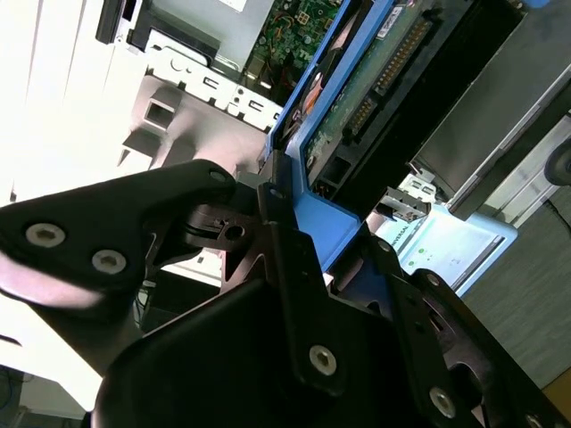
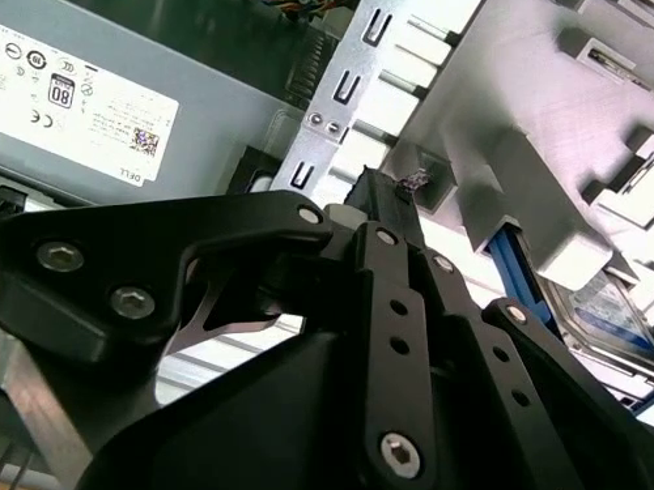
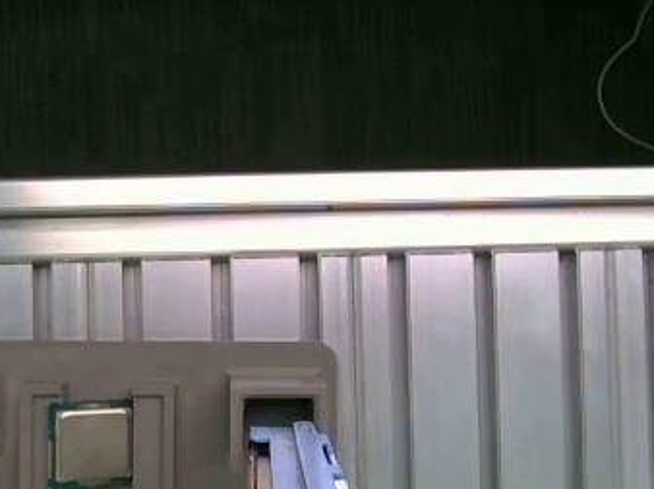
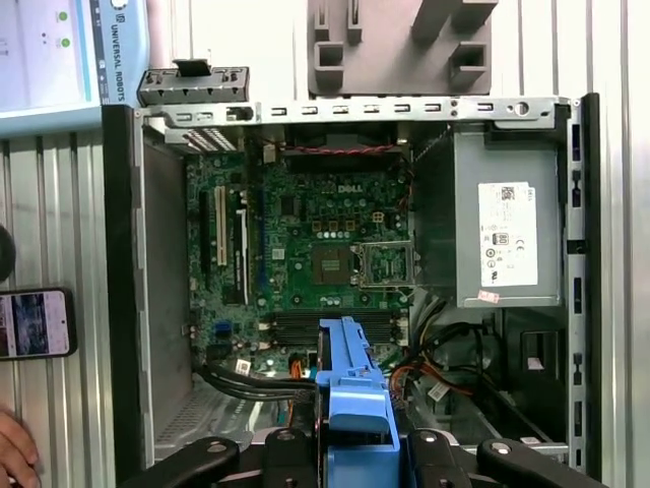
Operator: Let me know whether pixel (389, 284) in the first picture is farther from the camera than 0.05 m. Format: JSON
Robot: {"estimate": true}
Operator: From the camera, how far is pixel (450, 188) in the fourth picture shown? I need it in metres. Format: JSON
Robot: {"estimate_m": 0.314}
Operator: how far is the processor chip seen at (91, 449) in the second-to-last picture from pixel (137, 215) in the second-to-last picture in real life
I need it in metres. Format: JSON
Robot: {"estimate_m": 0.104}
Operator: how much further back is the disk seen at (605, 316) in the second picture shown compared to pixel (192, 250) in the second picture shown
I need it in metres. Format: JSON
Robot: {"estimate_m": 0.219}
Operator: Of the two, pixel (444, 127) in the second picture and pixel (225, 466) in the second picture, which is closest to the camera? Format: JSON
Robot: {"estimate": "pixel (225, 466) in the second picture"}
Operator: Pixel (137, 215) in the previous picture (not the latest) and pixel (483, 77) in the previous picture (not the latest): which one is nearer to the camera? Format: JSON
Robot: {"estimate": "pixel (137, 215) in the previous picture (not the latest)"}
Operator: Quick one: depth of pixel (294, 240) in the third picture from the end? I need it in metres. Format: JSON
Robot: {"estimate_m": 0.109}
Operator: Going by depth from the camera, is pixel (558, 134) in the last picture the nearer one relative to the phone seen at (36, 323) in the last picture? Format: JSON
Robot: {"estimate": true}
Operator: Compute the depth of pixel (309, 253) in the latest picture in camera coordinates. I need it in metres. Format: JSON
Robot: {"estimate_m": 0.444}
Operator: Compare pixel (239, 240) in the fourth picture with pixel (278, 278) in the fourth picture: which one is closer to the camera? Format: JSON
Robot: {"estimate": "pixel (239, 240) in the fourth picture"}
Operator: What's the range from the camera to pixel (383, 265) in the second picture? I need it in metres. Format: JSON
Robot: {"estimate_m": 0.109}
